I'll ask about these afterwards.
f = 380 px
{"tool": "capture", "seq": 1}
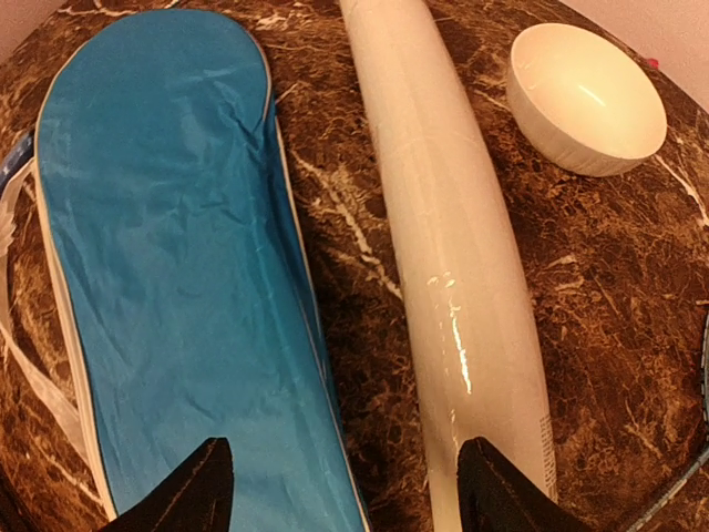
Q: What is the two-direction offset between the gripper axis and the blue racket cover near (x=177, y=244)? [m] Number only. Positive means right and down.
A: (-0.105, -0.004)
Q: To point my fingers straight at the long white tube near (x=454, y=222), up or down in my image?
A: up
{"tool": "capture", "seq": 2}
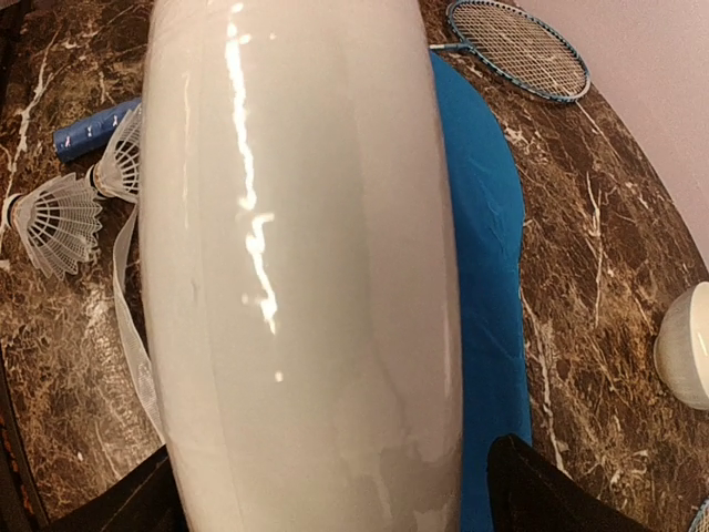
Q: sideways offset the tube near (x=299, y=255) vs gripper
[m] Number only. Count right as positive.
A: -0.007
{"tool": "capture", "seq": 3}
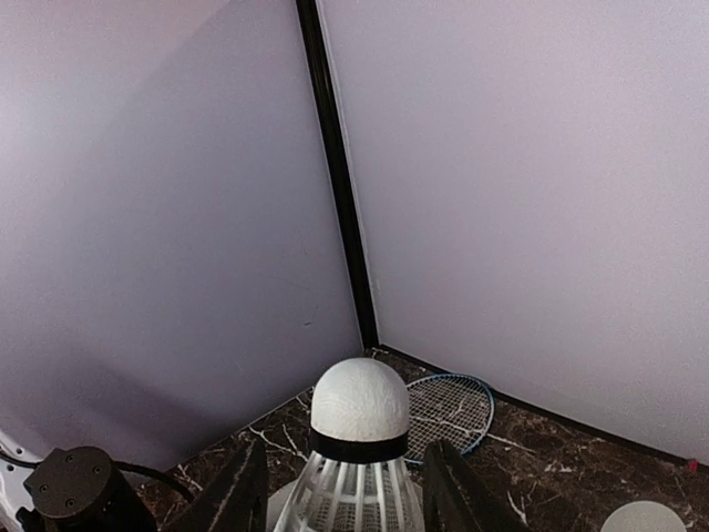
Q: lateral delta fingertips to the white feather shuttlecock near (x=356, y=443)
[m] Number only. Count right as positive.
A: +0.003
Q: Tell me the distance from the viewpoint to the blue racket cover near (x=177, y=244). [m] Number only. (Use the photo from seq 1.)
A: 0.222
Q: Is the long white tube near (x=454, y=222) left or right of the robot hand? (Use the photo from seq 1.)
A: right
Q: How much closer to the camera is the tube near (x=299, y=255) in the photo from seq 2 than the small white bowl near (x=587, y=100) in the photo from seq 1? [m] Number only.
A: 0.165
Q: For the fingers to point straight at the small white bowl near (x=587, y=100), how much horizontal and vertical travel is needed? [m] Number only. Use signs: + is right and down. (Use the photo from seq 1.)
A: (+0.179, -0.103)
